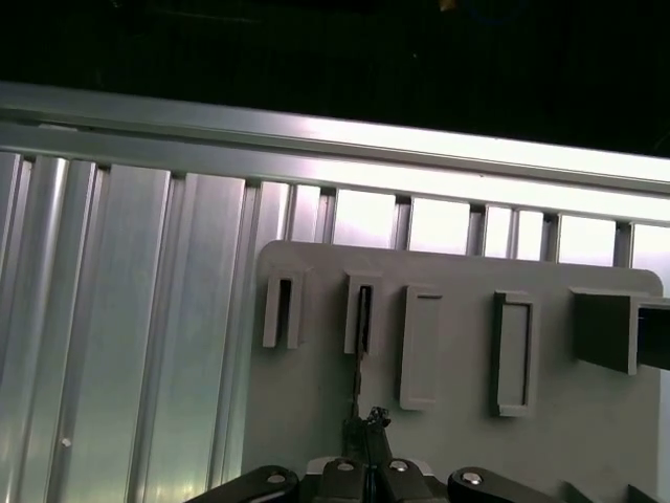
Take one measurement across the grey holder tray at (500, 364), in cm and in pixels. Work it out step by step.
Real span ≈ 20.7 cm
Opposite edges: (251, 355), (658, 388)
Apparent span = √((658 - 251)² + (388 - 355)²) = 408 px
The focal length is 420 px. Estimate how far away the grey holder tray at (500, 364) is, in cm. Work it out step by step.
Depth = focal length × real span / apparent span = 420 × 20.7 / 408 = 21.3 cm
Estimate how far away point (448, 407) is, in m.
0.21
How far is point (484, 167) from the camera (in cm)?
21.9
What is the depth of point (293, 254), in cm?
20.9
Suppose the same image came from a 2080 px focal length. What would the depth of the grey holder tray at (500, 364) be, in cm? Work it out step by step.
Depth = focal length × real span / apparent span = 2080 × 20.7 / 408 = 105.5 cm
